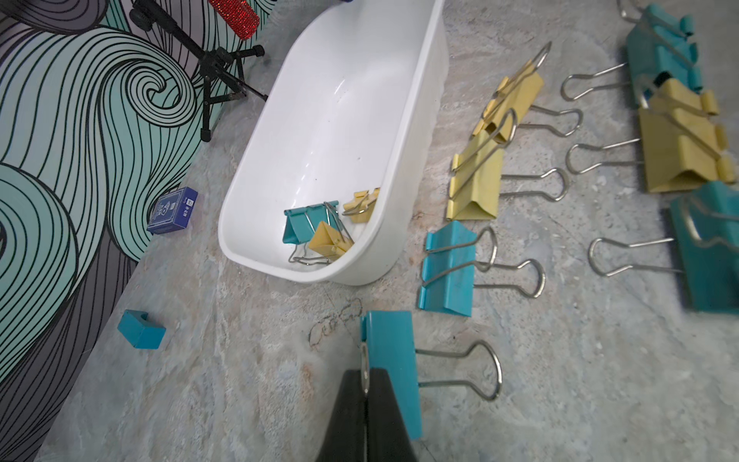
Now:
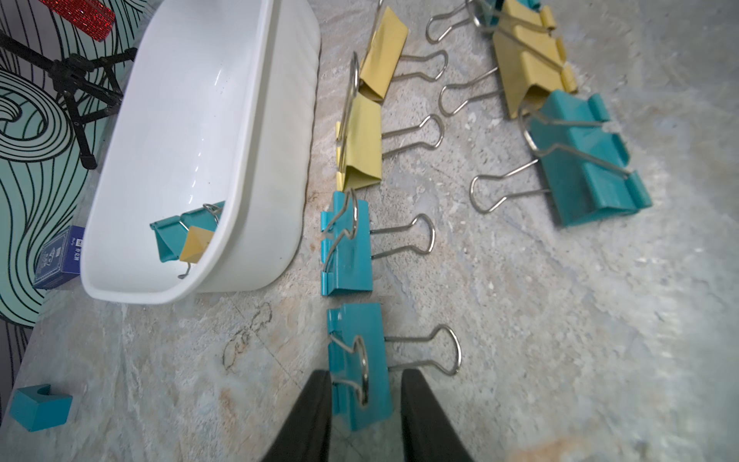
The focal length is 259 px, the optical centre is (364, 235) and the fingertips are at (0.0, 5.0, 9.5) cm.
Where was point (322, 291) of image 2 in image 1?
[419, 303]
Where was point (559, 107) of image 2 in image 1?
[717, 199]
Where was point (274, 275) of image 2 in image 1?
[374, 278]
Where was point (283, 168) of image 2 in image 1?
[407, 188]
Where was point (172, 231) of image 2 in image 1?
[299, 220]
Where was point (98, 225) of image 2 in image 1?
[237, 197]
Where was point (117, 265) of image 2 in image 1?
[245, 234]
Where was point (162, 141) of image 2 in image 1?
[288, 136]
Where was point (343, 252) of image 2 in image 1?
[455, 278]
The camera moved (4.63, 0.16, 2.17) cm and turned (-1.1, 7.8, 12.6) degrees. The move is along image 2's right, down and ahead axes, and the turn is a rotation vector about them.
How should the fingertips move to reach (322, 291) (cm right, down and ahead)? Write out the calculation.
In image 1: (419, 303)
Lens distortion: small
Corrected for the turn = (419, 303) rotated by (1.1, -7.8, -12.6) degrees = (396, 287)
Shift in x = 396 - 322 = 74 px
Pixels from centre = 396 - 364 = 32 px
Depth = (focal length · move right - pixels from centre · move ahead) / shift = (259 · 4.63 - 32 · 2.17) / 74 = (1199.17 - 69.44) / 74 = 1129.73 / 74 = 15.3 cm
Right of the camera ≈ -2.5 cm
Down from the camera ≈ 3.1 cm
From the fingertips = (right, down, depth) - fingertips = (-2.5, 3.1, 15.3) - (0.0, 5.0, 9.5) = (-2.5, -1.9, 5.8) cm
If I closed now, would that point be between the fingertips? no
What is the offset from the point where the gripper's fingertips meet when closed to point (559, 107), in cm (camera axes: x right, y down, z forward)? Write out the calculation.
In image 1: (717, 199)
Lens distortion: small
Corrected for the turn = (717, 199) rotated by (1.1, -7.8, -12.6) degrees = (620, 138)
Shift in x = 620 - 559 = 61 px
Pixels from centre = 620 - 364 = 256 px
Depth = (focal length · move right - pixels from centre · move ahead) / shift = (259 · 4.63 - 256 · 2.17) / 61 = (1199.17 - 555.52) / 61 = 643.65 / 61 = 10.6 cm
Right of the camera ≈ 8.0 cm
Down from the camera ≈ -4.9 cm
From the fingertips = (right, down, depth) - fingertips = (8.0, -4.9, 10.6) - (0.0, 5.0, 9.5) = (8.0, -9.9, 1.1) cm
If I closed now, would that point be between the fingertips? no
